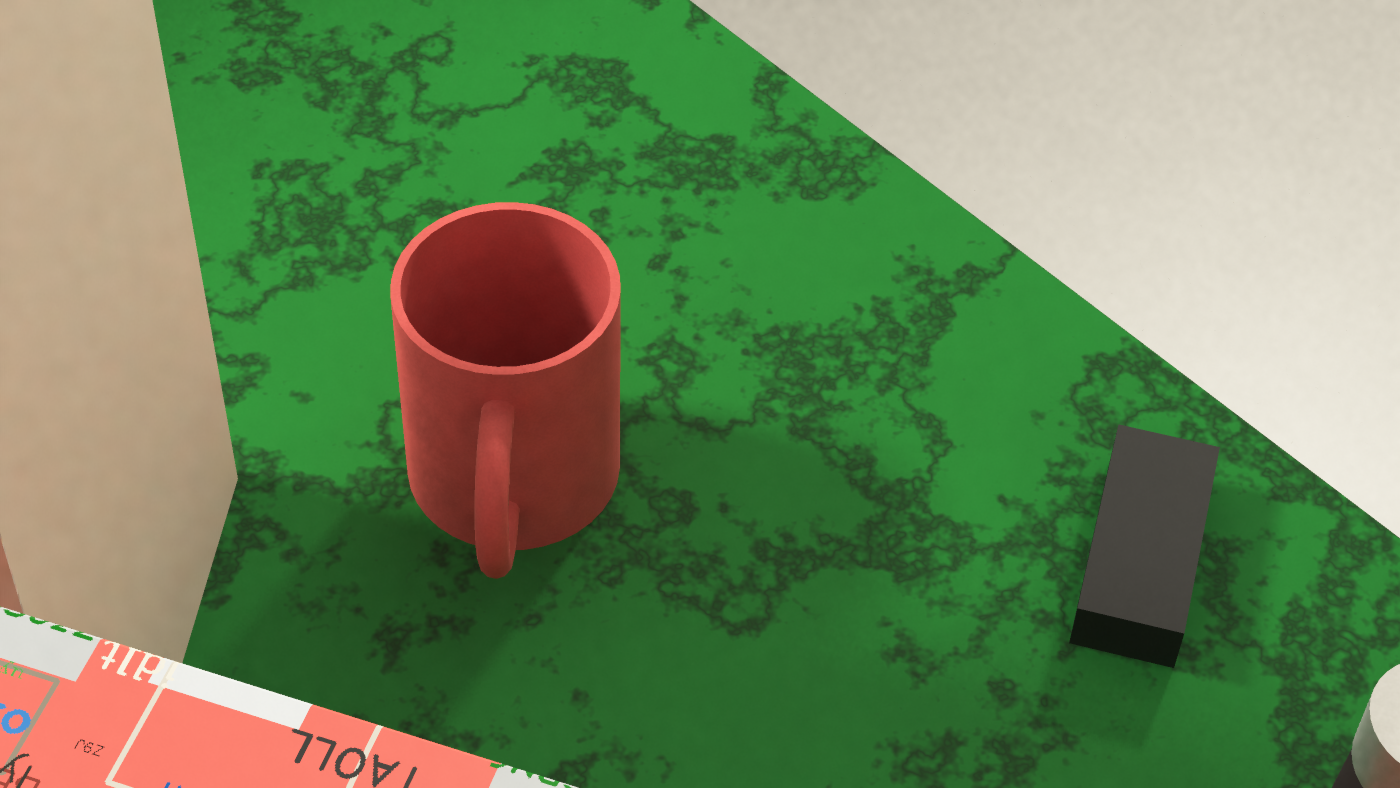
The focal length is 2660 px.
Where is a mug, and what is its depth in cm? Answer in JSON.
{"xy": [512, 415], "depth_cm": 78.4}
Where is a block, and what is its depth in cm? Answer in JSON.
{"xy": [1145, 546], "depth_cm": 82.7}
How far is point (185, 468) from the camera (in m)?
0.790
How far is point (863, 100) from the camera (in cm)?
228.6
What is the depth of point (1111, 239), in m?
2.191
